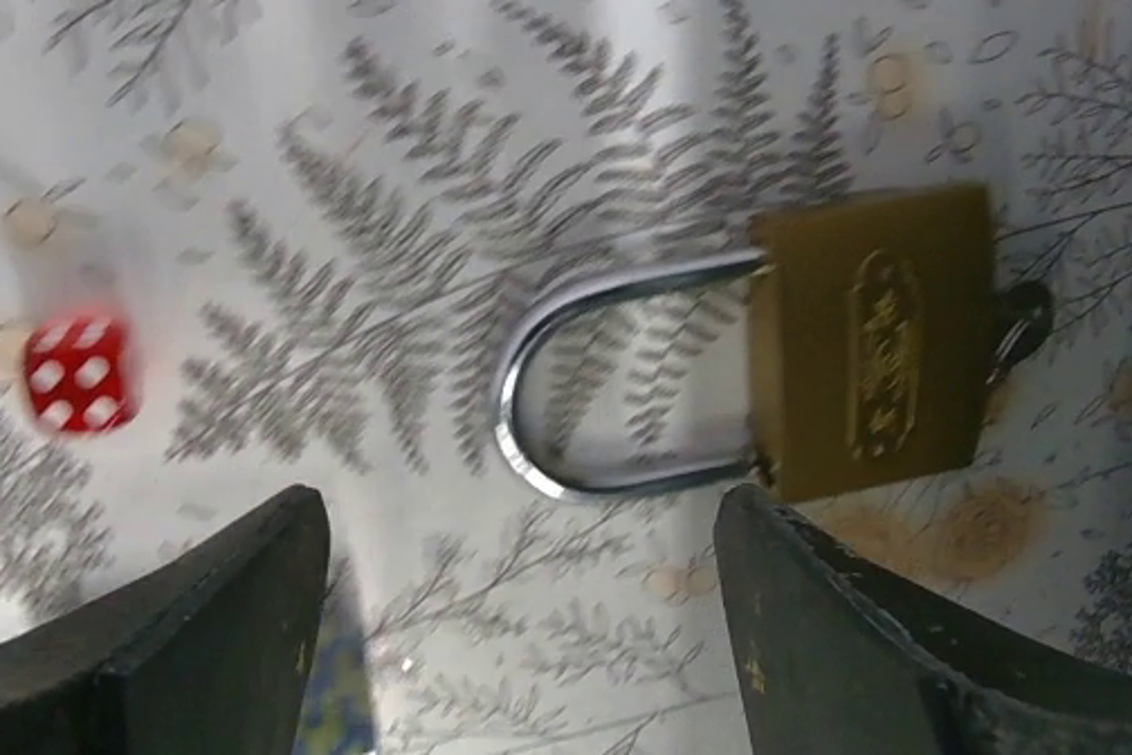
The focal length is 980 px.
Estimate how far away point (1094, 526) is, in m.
0.26
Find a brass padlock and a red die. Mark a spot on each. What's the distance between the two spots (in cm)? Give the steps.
Brass padlock: pixel (890, 333), depth ≈ 20.4 cm
Red die: pixel (77, 360), depth ≈ 17.1 cm
Difference across the image ≈ 15.6 cm
Depth difference = 20.4 - 17.1 = 3.3 cm
Straight-line distance = √(difference across the image² + depth difference²) = √(15.6² + 3.3²) = 15.9 cm
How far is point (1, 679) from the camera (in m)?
0.08
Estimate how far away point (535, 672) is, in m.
0.24
